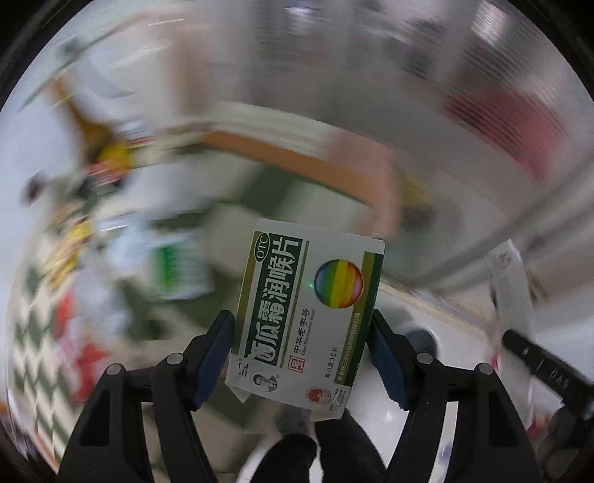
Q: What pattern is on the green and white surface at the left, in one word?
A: Checkered
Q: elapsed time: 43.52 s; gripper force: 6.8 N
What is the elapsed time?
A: 43.52 s
Q: So which is further, point (233, 344) or point (145, 365)?
A: point (145, 365)
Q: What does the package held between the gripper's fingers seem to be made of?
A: It seems to be made of thin cardboard.
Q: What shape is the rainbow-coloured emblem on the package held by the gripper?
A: The rainbow-coloured emblem is round.
Q: how far apart point (333, 252) and the spot at (308, 312)
[cm]
A: 2.9
